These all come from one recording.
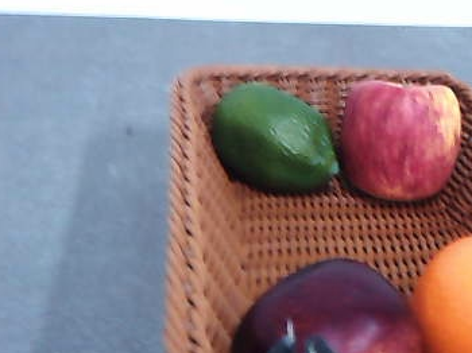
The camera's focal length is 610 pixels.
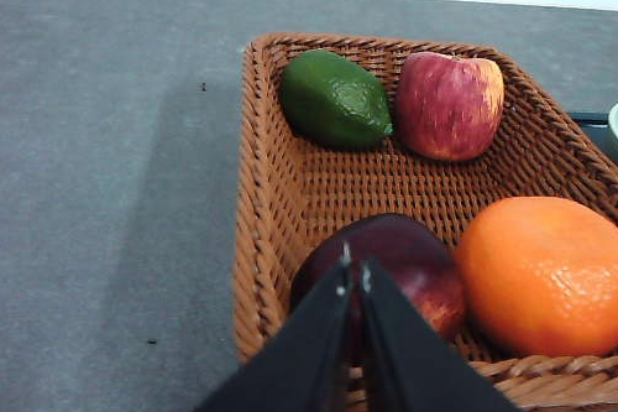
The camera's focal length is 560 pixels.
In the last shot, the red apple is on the right.
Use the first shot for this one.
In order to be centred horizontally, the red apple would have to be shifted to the left.
